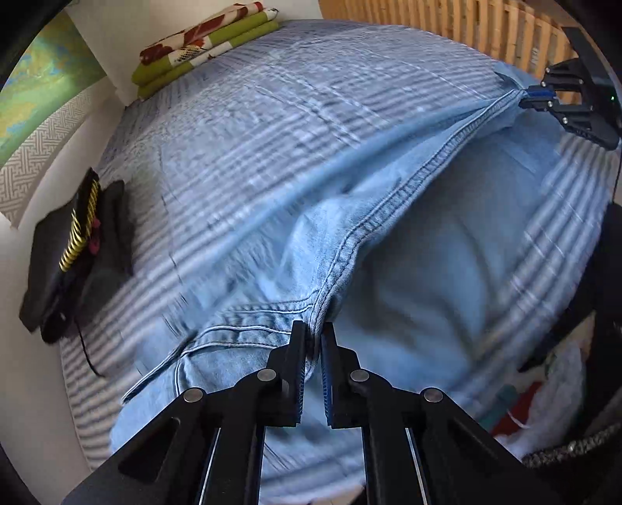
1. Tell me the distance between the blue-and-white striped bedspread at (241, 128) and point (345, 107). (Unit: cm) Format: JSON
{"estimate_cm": 18.1}
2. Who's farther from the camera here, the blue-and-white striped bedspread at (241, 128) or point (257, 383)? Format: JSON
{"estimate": "blue-and-white striped bedspread at (241, 128)"}
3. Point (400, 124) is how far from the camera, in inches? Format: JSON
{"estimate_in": 10.4}
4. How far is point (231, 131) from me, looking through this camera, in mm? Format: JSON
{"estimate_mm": 364}
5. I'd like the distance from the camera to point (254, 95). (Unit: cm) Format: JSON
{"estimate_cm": 41.5}
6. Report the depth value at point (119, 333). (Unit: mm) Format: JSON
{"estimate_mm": 252}
